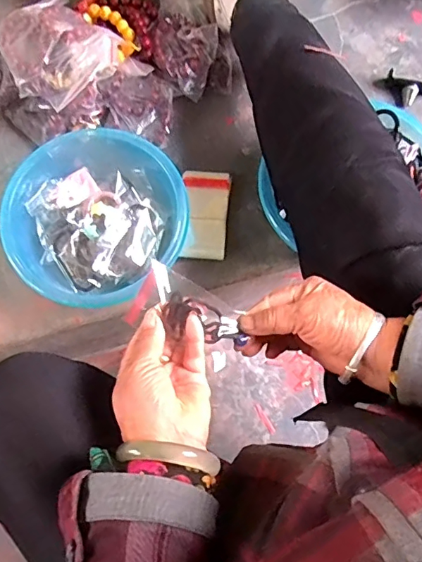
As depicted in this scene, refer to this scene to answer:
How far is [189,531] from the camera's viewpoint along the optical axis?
304 millimetres

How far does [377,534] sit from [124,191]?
1.680 feet

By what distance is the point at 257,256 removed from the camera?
64.9 centimetres

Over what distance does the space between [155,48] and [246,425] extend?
578 millimetres

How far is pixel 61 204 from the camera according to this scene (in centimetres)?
61.0

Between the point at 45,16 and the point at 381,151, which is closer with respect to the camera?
the point at 381,151

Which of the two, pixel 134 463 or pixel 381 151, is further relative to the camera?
pixel 381 151

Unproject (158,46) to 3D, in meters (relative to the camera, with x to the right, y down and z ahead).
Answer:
(-0.073, -0.329, 0.705)

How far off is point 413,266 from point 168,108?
1.393 feet

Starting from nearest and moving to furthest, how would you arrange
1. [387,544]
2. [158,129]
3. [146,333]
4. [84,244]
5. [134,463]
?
[387,544], [134,463], [146,333], [84,244], [158,129]

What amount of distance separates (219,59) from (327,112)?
27.2 centimetres

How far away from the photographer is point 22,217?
610 millimetres

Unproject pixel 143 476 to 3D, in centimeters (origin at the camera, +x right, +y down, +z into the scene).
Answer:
(-4.5, 13.0, 31.1)

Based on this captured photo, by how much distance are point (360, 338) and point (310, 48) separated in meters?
0.353

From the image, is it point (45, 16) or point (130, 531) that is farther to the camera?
point (45, 16)

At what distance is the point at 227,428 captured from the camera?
765 mm

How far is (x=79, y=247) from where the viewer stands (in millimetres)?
605

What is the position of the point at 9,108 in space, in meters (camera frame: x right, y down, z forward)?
(-0.287, -0.244, 0.707)

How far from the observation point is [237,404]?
77.2cm

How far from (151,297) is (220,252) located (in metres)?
0.244

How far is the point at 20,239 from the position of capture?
59.7 cm

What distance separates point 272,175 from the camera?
56.1cm

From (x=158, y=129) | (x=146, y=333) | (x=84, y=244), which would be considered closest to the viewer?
(x=146, y=333)
